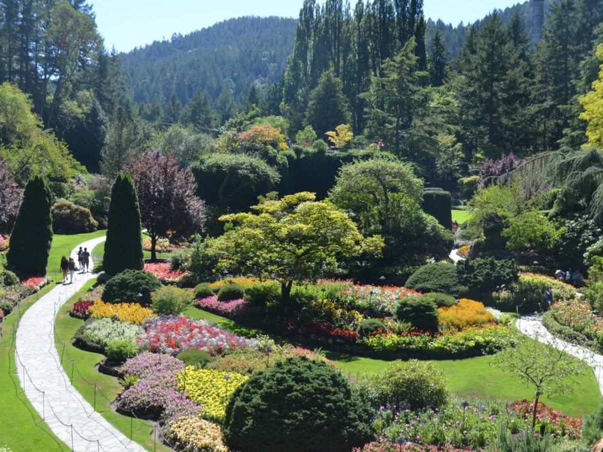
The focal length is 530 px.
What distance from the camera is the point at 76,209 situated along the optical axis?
3982 cm

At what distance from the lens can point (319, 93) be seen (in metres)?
65.7

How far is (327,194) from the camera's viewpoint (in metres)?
44.7

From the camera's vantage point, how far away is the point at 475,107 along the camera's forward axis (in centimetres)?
5670

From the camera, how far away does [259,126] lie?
45.8 meters

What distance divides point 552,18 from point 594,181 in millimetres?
46435

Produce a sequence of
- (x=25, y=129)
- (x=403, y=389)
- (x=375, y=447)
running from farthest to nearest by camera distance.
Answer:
(x=25, y=129), (x=403, y=389), (x=375, y=447)

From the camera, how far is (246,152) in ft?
149

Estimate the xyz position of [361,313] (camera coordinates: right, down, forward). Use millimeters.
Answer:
(2296, 3316, 20316)

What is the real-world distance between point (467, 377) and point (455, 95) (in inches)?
2110

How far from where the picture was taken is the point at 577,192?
28063 millimetres

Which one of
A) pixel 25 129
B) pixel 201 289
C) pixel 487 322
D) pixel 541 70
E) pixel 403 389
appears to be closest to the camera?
pixel 403 389

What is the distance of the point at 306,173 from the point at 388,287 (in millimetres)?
21949

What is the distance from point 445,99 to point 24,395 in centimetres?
5333

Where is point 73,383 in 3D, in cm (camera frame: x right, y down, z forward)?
(-593, 409, 1373)

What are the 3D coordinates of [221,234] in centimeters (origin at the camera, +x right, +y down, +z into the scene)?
(-564, 58, 3717)

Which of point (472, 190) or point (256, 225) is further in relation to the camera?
point (472, 190)

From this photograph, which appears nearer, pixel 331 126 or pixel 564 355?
pixel 564 355

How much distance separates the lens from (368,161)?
3140 cm

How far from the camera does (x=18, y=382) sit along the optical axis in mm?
13597

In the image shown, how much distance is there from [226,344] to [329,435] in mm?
6824

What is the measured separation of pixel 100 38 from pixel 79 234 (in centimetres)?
4185

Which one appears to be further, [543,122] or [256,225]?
[543,122]
